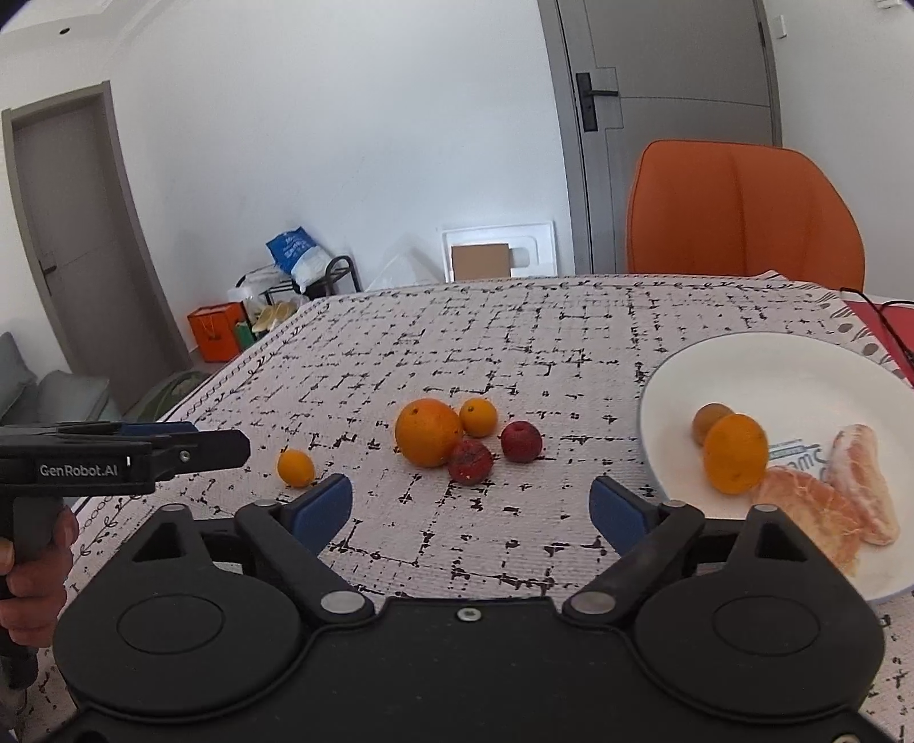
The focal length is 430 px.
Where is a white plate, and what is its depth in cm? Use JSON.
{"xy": [800, 366], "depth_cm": 22.5}
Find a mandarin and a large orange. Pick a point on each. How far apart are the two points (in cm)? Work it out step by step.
Mandarin: pixel (477, 418), depth ≈ 26.4 cm
Large orange: pixel (428, 433), depth ≈ 24.3 cm
Difference across the image ≈ 3.0 cm
Depth difference = 26.4 - 24.3 = 2.1 cm
Distance = √(difference across the image² + depth difference²) = √(3.0² + 2.1²) = 3.7 cm
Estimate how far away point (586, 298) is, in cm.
42.9
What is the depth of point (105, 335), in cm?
182.7
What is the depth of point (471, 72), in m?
1.338
